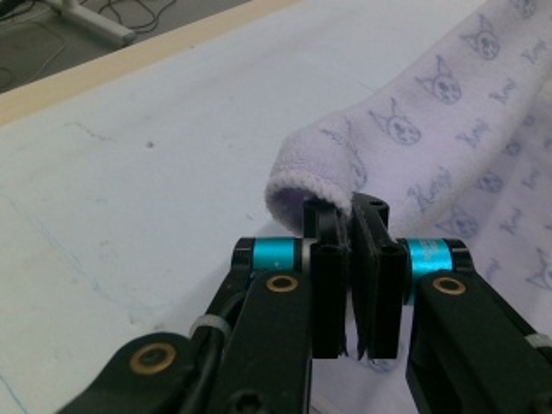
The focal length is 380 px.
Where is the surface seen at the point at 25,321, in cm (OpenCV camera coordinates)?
(-12.5, 5.8, 19.7)

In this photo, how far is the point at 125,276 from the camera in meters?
0.21

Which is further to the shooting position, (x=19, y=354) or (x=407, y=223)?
(x=19, y=354)

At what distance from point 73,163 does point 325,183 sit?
0.743 feet

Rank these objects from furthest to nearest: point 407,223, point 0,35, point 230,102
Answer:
1. point 0,35
2. point 230,102
3. point 407,223

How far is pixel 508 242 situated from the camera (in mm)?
236

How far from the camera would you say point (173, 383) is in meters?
0.05

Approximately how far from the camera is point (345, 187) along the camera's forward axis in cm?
11.2

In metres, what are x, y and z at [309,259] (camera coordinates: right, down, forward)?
(0.008, 0.011, 0.082)

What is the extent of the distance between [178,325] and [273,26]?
1.157 feet

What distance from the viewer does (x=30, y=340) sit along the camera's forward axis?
19.1 cm

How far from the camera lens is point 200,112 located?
1.029 feet

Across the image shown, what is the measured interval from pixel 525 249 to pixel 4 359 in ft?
0.98

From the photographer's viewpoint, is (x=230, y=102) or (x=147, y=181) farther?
(x=230, y=102)

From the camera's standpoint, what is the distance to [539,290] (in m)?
0.21

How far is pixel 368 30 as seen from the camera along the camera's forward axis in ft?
1.41

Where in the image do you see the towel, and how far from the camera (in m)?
(319, 185), 0.107 m

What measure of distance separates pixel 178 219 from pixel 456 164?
6.49 inches
